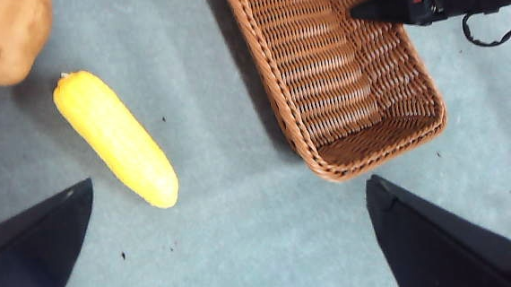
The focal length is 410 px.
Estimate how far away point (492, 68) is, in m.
0.619
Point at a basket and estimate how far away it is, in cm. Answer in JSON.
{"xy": [356, 100], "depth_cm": 47.2}
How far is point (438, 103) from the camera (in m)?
0.429
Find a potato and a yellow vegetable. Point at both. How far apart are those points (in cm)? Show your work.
Potato: pixel (4, 22), depth ≈ 30.0 cm
Yellow vegetable: pixel (85, 100), depth ≈ 31.6 cm
Gap in the image plane ≈ 7.8 cm
Depth gap = 31.6 - 30.0 = 1.6 cm
Total distance = √(gap in the image plane² + depth gap²) = √(7.8² + 1.6²) = 8.0 cm
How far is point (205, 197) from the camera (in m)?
0.370
